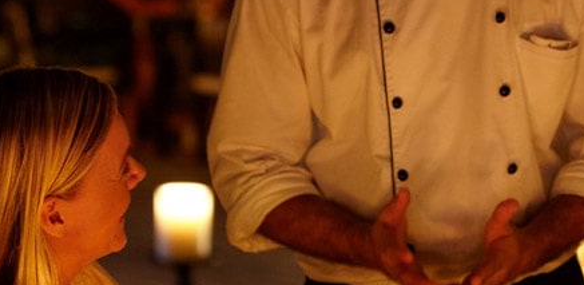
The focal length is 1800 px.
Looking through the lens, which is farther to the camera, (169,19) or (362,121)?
(169,19)

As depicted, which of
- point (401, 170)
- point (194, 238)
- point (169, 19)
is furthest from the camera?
point (169, 19)

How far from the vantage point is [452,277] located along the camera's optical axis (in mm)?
3229

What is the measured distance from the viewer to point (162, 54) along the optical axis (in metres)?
11.0

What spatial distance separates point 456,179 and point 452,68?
20cm

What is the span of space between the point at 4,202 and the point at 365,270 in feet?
3.27

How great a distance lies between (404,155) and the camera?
3.18 meters

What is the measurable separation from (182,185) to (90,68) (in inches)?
241

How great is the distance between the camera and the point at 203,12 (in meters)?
11.3

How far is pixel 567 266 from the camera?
3.27m

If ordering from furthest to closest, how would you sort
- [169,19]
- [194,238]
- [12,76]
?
1. [169,19]
2. [194,238]
3. [12,76]

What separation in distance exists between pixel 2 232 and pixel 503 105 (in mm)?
1154

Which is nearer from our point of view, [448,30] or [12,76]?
[12,76]

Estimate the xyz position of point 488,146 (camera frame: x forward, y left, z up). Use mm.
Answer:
(3191, -349, -8)

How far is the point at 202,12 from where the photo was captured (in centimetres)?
1137

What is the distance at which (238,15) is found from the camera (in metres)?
3.21

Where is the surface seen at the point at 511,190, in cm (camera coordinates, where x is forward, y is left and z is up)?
(321, -39, -9)

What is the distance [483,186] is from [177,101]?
8034 millimetres

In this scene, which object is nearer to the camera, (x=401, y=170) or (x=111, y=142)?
(x=111, y=142)

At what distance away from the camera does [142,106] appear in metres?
11.1

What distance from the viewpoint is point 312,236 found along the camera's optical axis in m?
3.10

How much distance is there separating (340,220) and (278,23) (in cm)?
38

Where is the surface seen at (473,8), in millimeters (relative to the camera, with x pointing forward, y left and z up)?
(3215, -326, 240)
